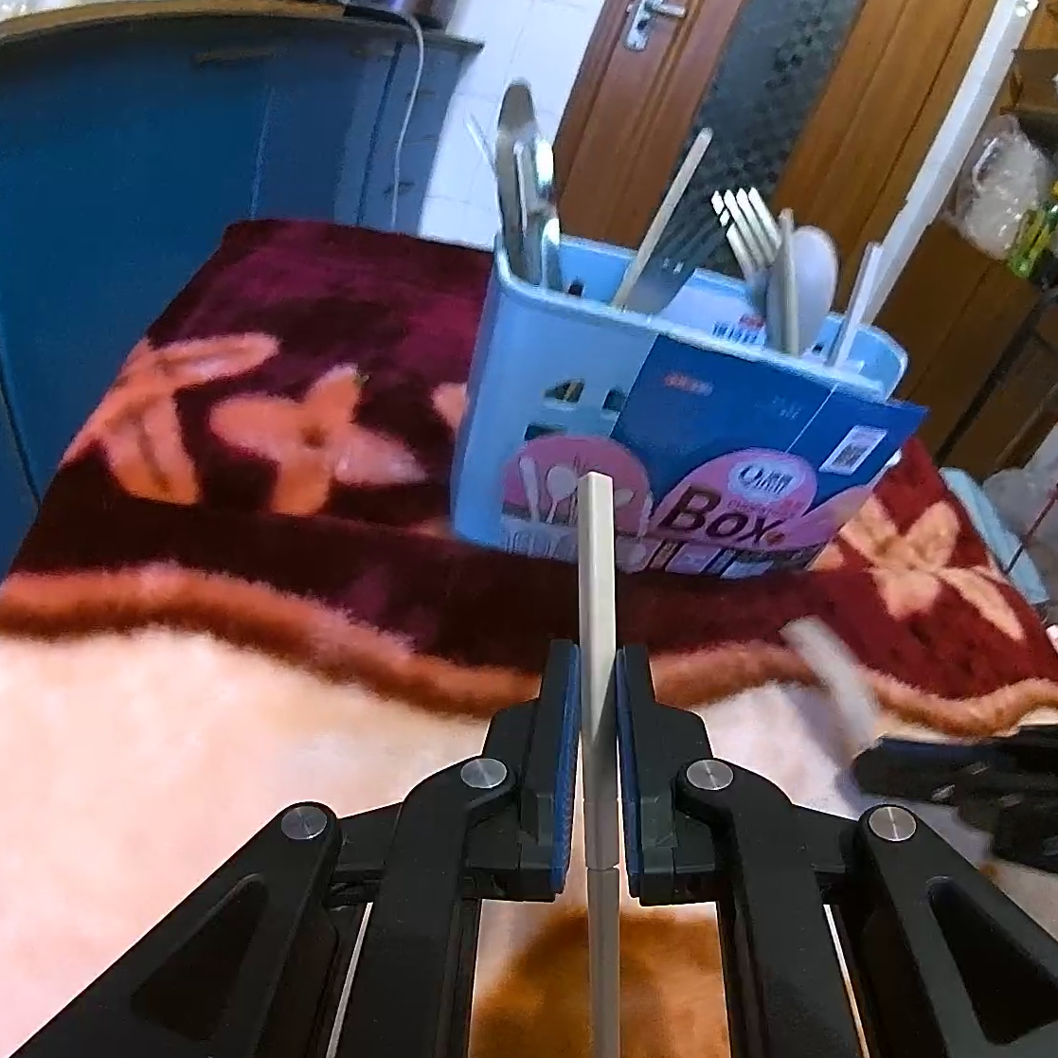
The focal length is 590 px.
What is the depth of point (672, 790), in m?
0.078
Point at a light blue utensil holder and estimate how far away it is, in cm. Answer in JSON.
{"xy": [539, 339], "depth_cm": 17.0}
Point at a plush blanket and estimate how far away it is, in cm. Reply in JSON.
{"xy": [239, 618], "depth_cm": 16.4}
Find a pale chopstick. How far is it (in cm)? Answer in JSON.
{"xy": [634, 271], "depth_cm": 21.1}
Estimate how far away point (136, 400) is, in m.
0.208
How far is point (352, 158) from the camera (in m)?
0.882
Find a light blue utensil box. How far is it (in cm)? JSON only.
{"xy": [739, 455], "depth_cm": 19.9}
